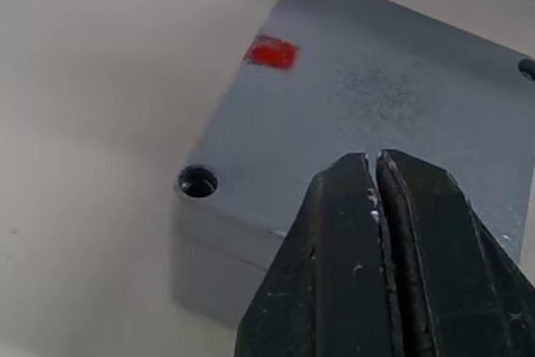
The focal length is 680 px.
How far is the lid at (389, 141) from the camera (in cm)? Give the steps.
Physical size ≈ 7.2 cm
Opposite edges: (234, 80), (529, 197)
Size in the image = √((529 - 234)² + (197 - 80)²) = 317 px
Distance from the camera = focal length × physical size / size in the image = 680 × 7.2 / 317 = 15.4 cm
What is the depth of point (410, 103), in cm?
16.5
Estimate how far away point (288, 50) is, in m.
0.167
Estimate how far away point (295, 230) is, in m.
0.076
